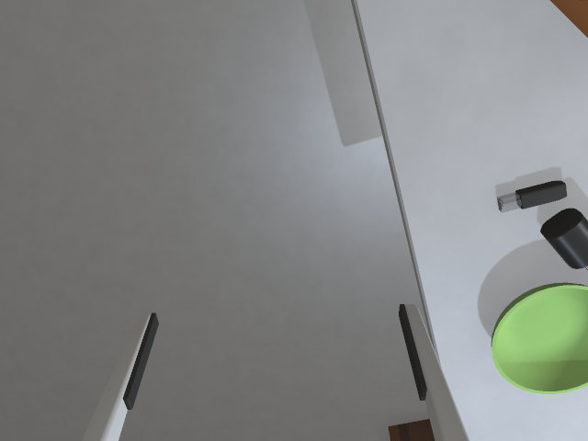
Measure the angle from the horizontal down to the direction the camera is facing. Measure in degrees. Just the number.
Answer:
68
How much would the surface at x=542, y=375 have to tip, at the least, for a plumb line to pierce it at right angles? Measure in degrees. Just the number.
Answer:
54
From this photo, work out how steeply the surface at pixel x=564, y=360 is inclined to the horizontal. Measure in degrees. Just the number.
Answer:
41
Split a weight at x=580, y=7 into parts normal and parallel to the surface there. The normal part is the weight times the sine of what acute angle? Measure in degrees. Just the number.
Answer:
0
